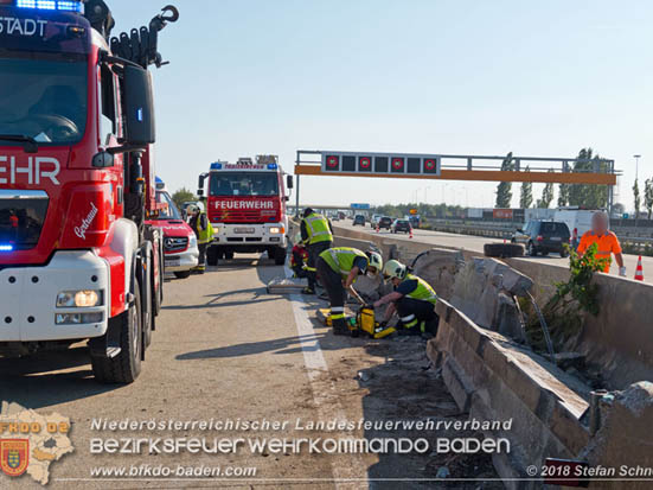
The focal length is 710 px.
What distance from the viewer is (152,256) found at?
8.92 meters

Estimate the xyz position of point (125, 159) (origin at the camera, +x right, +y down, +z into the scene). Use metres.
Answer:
(-2.12, -0.90, 7.54)

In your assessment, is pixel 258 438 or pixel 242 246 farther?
pixel 242 246

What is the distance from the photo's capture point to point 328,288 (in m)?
10.1

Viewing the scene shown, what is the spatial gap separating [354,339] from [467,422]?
414 centimetres

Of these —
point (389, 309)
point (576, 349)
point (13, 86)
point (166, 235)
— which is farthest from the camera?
point (166, 235)

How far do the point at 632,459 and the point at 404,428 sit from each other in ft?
8.46

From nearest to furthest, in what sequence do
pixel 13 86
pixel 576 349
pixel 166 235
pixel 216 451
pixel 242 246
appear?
pixel 216 451
pixel 13 86
pixel 576 349
pixel 166 235
pixel 242 246

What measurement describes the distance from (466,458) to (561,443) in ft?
3.76

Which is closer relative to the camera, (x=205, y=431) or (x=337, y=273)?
(x=205, y=431)

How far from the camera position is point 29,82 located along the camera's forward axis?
19.4 ft

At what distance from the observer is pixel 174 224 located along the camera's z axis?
17207mm

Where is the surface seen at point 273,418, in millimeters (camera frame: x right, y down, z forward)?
(-418, 1357, 5598)

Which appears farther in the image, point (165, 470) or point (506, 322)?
point (506, 322)

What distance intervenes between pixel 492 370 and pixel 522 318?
3.44 m

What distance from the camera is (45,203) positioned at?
5665mm

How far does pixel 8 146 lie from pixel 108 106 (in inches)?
41.4

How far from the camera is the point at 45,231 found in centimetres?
567

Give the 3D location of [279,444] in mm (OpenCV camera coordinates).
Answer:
(-332, 1396, 5003)

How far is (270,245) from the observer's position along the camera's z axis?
21.9 meters

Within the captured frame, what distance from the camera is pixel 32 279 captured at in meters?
5.50

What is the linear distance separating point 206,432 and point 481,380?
2.06 metres

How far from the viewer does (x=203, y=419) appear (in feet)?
18.2
